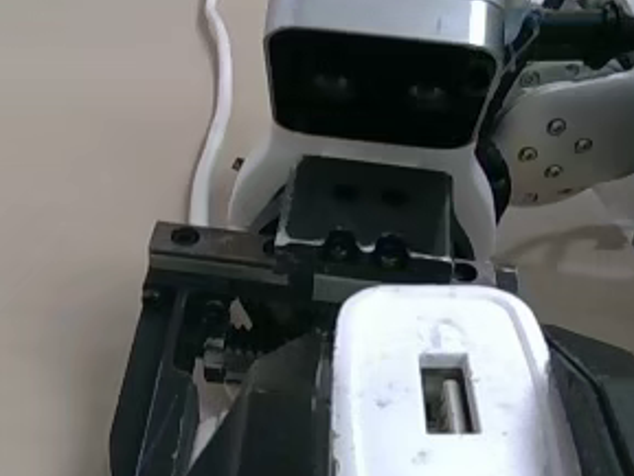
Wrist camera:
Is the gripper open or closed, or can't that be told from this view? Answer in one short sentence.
This view doesn't show clearly whether the gripper is open or closed.
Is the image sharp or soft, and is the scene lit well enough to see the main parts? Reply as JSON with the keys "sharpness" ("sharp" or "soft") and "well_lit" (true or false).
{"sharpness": "soft", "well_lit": true}
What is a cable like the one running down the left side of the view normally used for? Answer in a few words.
Carrying power or data
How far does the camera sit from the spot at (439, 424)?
8.6 cm
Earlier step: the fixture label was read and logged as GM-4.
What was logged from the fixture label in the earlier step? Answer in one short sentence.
The fixture label was logged as GM-4.
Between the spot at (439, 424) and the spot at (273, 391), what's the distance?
1.8 cm
